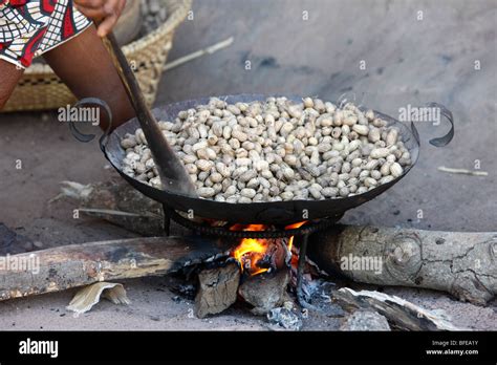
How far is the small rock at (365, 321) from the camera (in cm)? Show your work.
Opposite edges: (339, 328), (390, 328)
Actual size ≈ 15.0 cm
Apparent size = 390 - 339 = 51 px
Focal length ≈ 850 px
Depth = focal length × actual size / apparent size = 850 × 15.0 / 51 = 250.0 cm
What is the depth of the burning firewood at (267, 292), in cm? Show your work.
Opposite edges: (238, 295), (288, 295)
Actual size ≈ 15.8 cm
Apparent size = 288 - 238 = 50 px
Depth = focal length × actual size / apparent size = 850 × 15.8 / 50 = 268.6 cm
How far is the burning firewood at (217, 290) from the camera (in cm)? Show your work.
Opposite edges: (217, 267), (217, 314)
Actual size ≈ 15.0 cm
Apparent size = 314 - 267 = 47 px
Depth = focal length × actual size / apparent size = 850 × 15.0 / 47 = 271.3 cm
